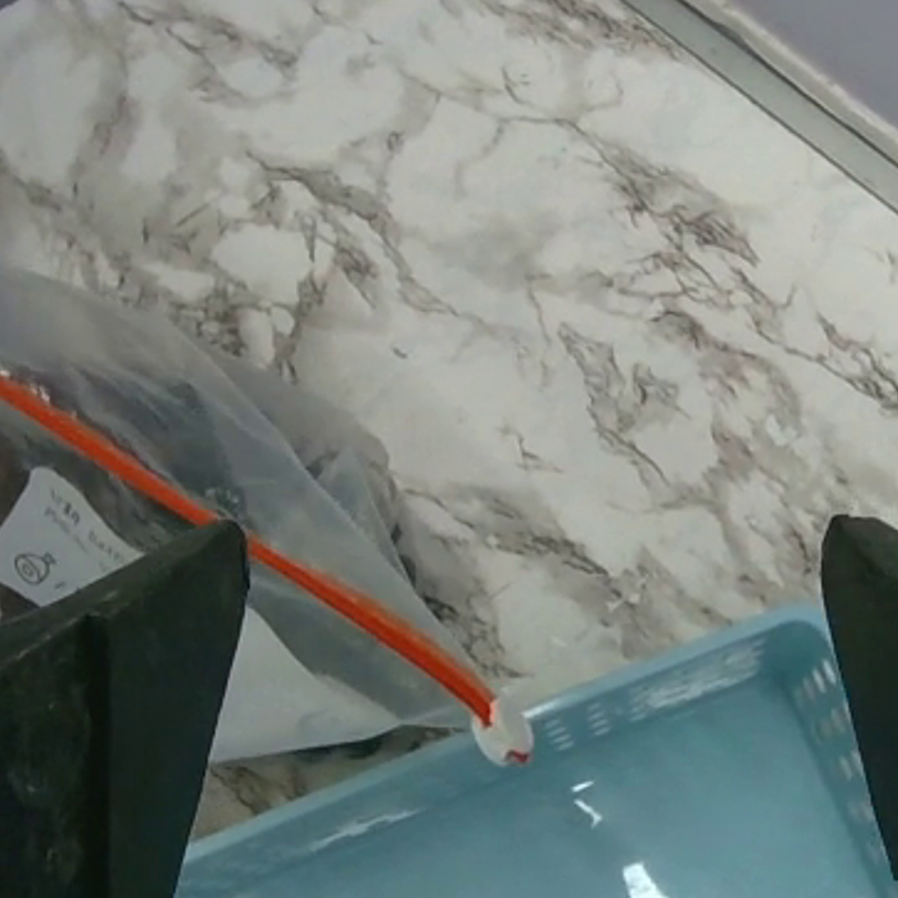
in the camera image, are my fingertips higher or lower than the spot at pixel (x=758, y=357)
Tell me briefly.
In the camera image, the fingertips appear lower than the spot at pixel (x=758, y=357).
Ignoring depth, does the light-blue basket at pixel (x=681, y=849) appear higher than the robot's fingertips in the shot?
No.
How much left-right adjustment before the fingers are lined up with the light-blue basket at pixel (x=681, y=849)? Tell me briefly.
I'd say 0.046 metres right.
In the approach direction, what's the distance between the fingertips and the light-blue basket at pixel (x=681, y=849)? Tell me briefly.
Estimated 0.026 metres.
